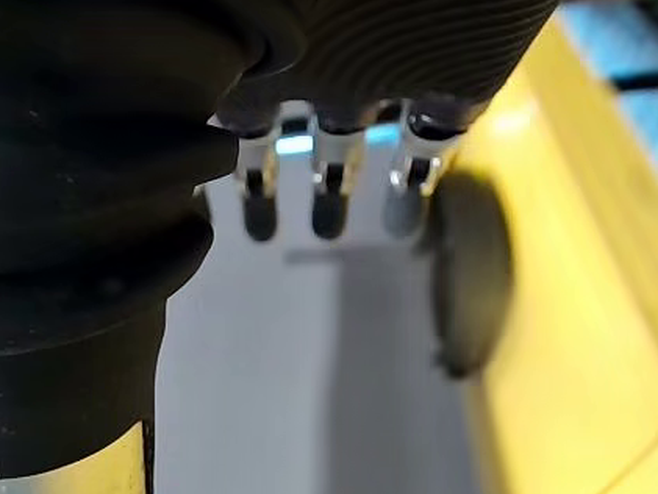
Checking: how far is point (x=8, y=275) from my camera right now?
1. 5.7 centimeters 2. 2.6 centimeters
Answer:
1
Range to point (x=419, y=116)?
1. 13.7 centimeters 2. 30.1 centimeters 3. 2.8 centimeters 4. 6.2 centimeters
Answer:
1
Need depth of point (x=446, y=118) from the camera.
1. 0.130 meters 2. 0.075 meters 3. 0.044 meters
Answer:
1
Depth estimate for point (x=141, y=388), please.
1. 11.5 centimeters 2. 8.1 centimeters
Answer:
2
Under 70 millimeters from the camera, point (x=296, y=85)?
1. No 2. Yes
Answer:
1
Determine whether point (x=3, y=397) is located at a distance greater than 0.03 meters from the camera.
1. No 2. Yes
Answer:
2
